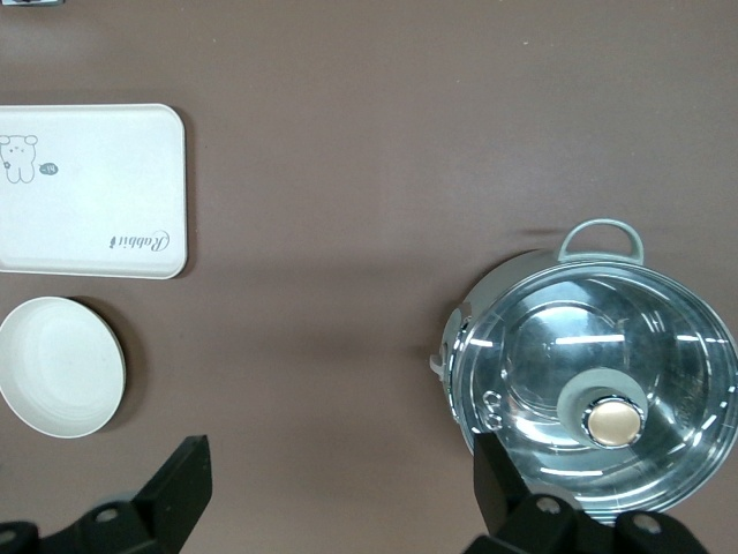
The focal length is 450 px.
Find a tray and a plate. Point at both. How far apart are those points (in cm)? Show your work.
Tray: at (89, 189), depth: about 58.6 cm
Plate: at (58, 367), depth: about 62.6 cm
Gap in the image plane: about 25.3 cm
Depth gap = 62.6 - 58.6 = 4.0 cm
Distance = sqrt(gap in the image plane^2 + depth gap^2) = sqrt(25.3^2 + 4.0^2) = 25.6 cm
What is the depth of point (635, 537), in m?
0.090
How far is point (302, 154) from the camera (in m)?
0.540
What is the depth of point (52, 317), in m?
0.613
